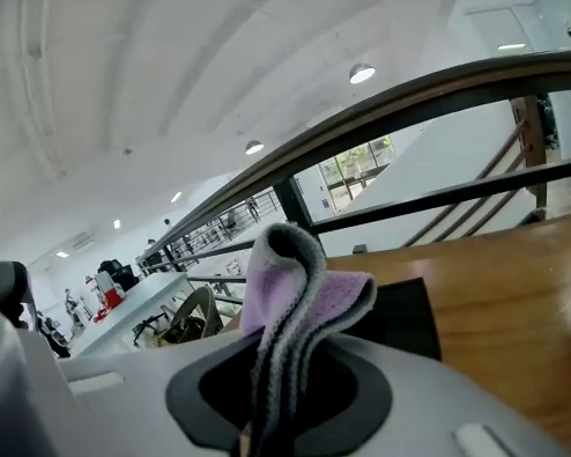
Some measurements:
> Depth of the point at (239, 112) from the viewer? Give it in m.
approx. 4.594 m
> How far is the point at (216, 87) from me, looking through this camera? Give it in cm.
approx. 336.9 cm
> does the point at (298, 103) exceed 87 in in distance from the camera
yes
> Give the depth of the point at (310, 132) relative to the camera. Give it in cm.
approx. 39.8 cm
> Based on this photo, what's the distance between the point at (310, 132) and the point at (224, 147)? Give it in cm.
approx. 583.2 cm
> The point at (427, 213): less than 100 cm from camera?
no
